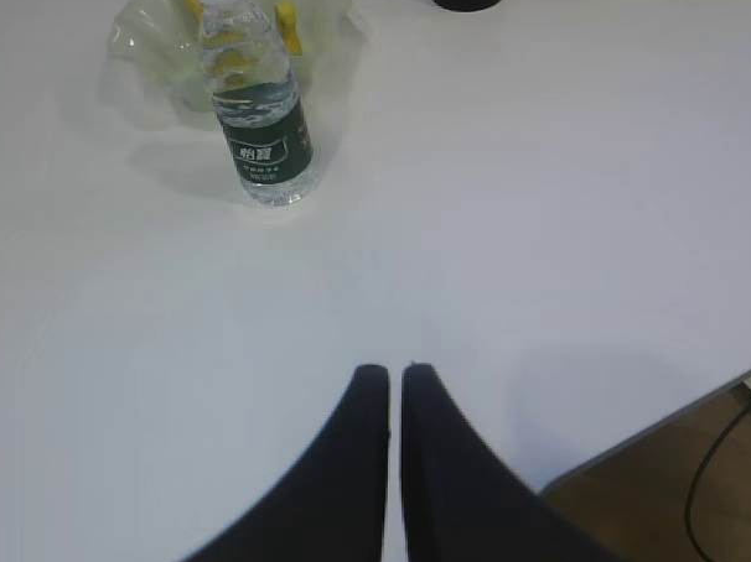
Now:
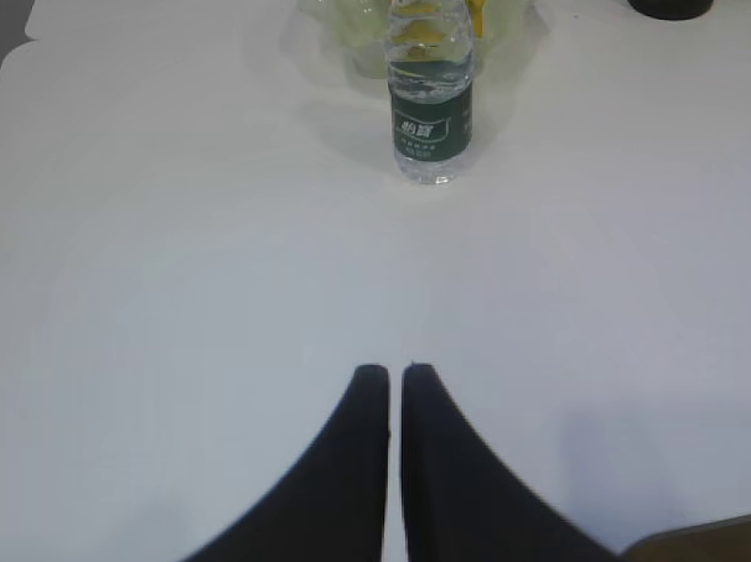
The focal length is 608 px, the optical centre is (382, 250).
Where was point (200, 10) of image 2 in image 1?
[2, 74]
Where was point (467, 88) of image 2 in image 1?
[296, 105]
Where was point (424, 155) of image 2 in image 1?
[270, 177]
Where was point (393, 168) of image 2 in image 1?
[243, 197]
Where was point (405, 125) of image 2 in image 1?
[244, 152]
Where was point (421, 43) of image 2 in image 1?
[239, 70]
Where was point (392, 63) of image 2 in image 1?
[214, 94]
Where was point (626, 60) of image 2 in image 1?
[441, 54]
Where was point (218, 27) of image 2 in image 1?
[26, 89]
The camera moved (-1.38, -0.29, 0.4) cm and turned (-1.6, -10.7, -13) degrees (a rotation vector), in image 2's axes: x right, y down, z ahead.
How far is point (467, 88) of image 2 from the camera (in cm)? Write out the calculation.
Same point in image 1: (296, 105)
Lens distortion: small
Corrected for the turn = (296, 105) rotated by (1.6, 10.7, 13) degrees = (446, 85)
Parallax in x = 446 - 467 = -21 px
Pixels from centre = 446 - 382 = 64 px
Depth = (focal length * move right - pixels from centre * move ahead) / parallax = (608 * (-1.38) - 64 * 0.4) / (-21) = (-839.04 - 25.6) / (-21) = -864.64 / (-21) = 41.2 cm
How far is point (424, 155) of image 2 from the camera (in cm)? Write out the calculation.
Same point in image 1: (270, 177)
Lens distortion: small
Corrected for the turn = (270, 177) rotated by (1.6, 10.7, 13) degrees = (405, 151)
Parallax in x = 405 - 424 = -19 px
Pixels from centre = 405 - 382 = 23 px
Depth = (focal length * move right - pixels from centre * move ahead) / parallax = (608 * (-1.38) - 23 * 0.4) / (-19) = (-839.04 - 9.2) / (-19) = -848.24 / (-19) = 44.6 cm
